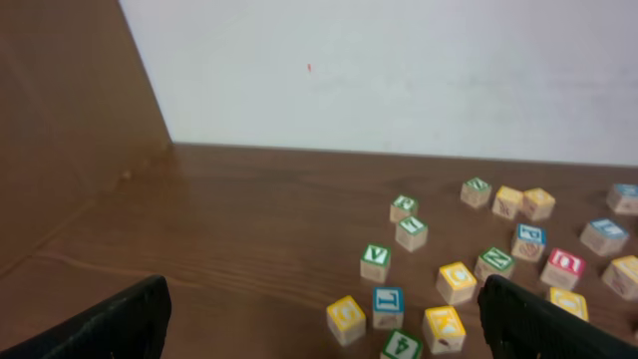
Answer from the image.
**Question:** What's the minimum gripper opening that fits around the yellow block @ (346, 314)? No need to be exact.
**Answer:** The breadth of the yellow block @ (346, 314) is about 0.03 meters.

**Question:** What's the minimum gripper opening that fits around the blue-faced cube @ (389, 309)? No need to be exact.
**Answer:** The breadth of the blue-faced cube @ (389, 309) is about 0.03 meters.

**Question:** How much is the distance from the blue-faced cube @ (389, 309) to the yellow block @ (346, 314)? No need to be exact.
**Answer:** The distance of the blue-faced cube @ (389, 309) from the yellow block @ (346, 314) is about 0.04 meters.

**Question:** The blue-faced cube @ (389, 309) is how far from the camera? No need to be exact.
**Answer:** The blue-faced cube @ (389, 309) sits 0.33 meters from the camera.

